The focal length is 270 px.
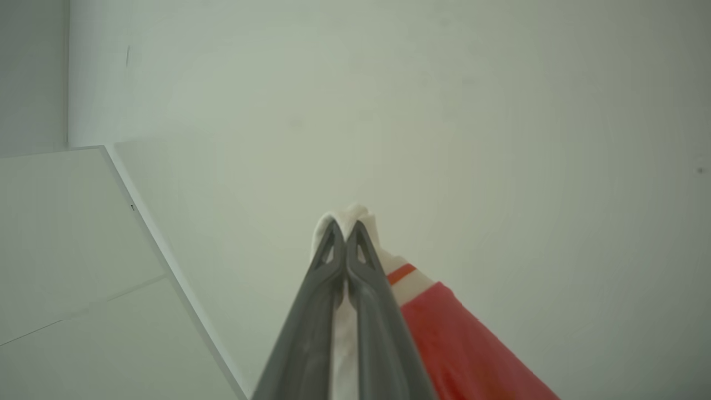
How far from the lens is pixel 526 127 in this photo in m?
0.422

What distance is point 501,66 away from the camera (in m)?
0.419

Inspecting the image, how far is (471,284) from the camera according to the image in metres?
0.523

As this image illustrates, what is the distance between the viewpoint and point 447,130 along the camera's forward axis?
0.489 meters

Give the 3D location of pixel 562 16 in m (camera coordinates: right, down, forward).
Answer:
(0.285, -0.284, 0.362)

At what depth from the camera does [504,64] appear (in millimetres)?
416

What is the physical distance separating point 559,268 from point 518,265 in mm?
58

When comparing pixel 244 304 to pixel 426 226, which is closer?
pixel 426 226

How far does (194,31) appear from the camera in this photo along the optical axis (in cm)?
73.7

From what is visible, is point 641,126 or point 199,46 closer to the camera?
point 641,126

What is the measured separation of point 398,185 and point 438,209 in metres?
0.094

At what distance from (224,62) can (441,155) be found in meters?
0.619

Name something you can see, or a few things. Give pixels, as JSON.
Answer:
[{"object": "garment", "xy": [355, 213]}]

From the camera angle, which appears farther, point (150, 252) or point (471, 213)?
point (150, 252)

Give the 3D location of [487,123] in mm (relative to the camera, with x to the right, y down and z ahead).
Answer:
(217, -163, 450)

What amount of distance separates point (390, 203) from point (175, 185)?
750 mm

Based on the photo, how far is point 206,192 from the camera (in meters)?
0.855

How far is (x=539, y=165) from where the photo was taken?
1.383 ft
